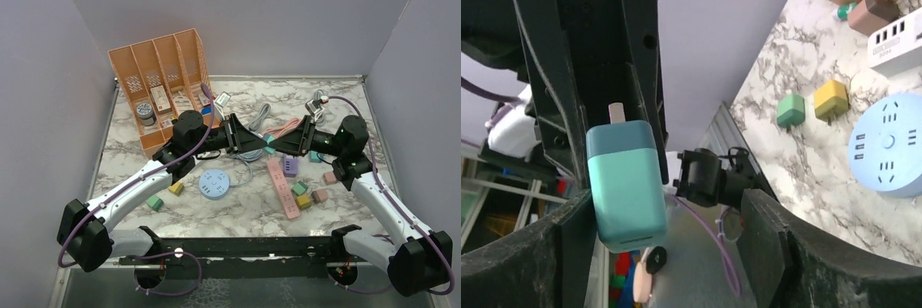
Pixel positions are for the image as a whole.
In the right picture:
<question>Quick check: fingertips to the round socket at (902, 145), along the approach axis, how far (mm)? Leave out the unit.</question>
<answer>147</answer>
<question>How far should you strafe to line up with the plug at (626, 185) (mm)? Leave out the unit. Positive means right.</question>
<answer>-15</answer>
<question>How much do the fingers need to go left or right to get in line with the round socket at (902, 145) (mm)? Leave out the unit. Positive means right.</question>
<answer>226</answer>
